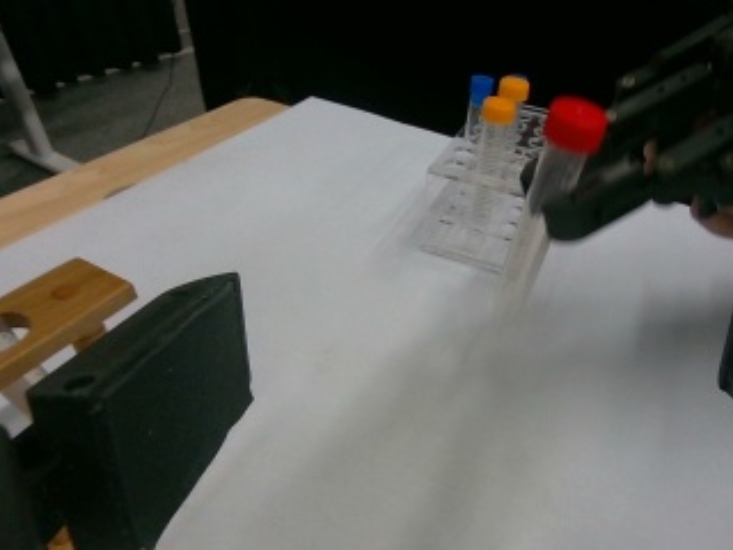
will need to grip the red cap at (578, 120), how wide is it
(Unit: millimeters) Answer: 20
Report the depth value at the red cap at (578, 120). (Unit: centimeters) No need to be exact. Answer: 17
